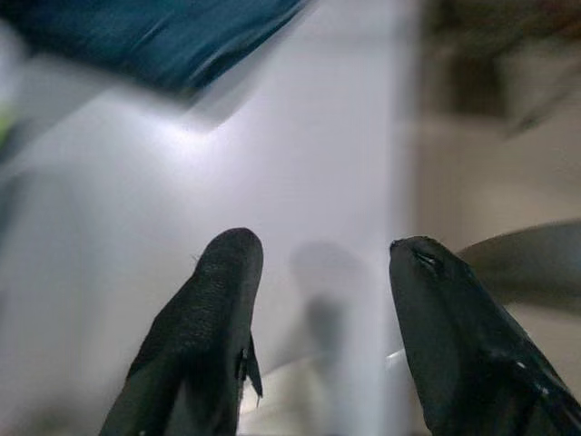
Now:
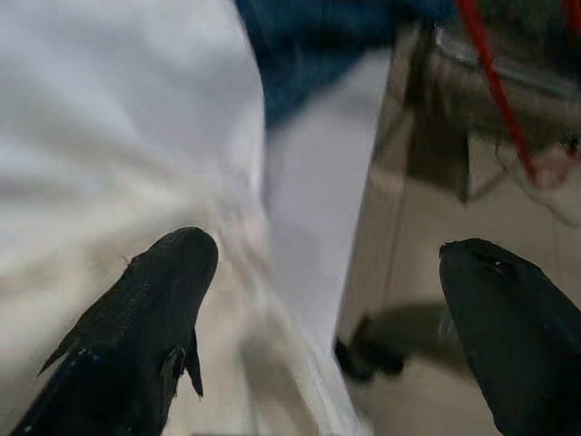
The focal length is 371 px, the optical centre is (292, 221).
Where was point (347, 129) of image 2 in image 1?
[363, 22]
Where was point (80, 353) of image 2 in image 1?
on the gripper
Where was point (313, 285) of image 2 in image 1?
[352, 215]
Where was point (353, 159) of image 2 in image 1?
[378, 55]
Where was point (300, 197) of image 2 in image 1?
[316, 110]
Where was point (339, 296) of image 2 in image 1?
[390, 224]
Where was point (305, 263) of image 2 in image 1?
[336, 189]
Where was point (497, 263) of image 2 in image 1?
on the gripper
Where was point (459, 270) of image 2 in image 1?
on the gripper
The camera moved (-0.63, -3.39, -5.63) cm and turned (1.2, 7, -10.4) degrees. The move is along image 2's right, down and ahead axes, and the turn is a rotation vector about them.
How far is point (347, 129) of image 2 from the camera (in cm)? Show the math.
In image 1: (363, 22)
Lens distortion: small
With the camera's turn undone = (363, 22) rotated by (-1.2, -7, 10.4) degrees = (349, 47)
Parallax in y = 47 - 129 = -82 px
Pixels from centre = 47 - 221 = -174 px
Depth = (focal length · move down - pixels from centre · move ahead) / parallax = (371 · (-3.39) - (-174) · (-5.63)) / (-82) = (-1257.69 - 979.62) / (-82) = -2237.31 / (-82) = 27.3 cm
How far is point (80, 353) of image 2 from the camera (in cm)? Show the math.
In image 1: it moves with the camera, so can't triangulate
Depth ≈ 5.7 cm
